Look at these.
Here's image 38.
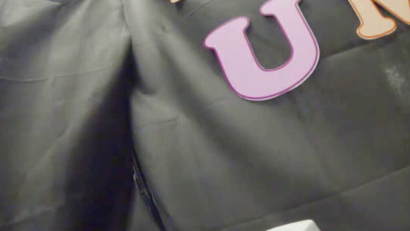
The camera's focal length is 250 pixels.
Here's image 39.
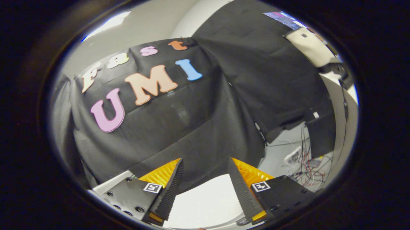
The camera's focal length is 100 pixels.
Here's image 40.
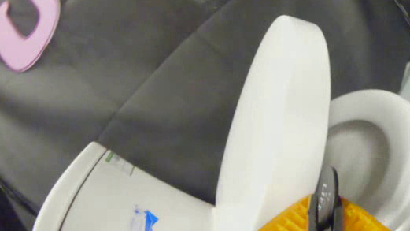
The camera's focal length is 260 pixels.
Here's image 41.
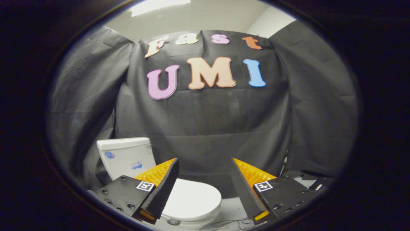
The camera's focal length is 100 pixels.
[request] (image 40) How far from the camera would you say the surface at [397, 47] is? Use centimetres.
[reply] Approximately 75.9 cm.
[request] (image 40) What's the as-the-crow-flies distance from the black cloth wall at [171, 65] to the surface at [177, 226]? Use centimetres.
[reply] Approximately 45.4 cm.
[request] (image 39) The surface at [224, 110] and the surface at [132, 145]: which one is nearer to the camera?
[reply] The surface at [132, 145].
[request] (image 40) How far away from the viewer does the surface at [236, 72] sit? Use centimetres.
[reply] Approximately 74.1 cm.
